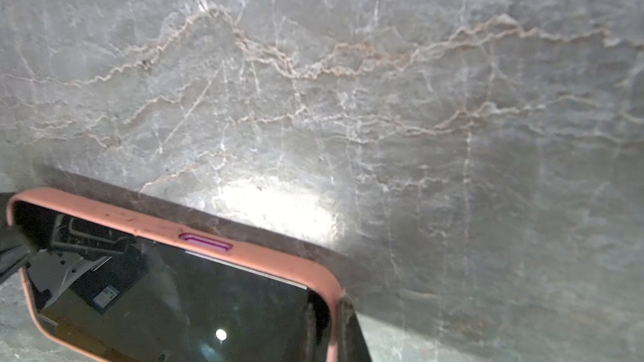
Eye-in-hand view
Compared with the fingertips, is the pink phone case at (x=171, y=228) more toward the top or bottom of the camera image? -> The pink phone case at (x=171, y=228) is closer to the top edge than the fingertips.
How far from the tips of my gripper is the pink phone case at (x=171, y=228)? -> Close to 66 millimeters.
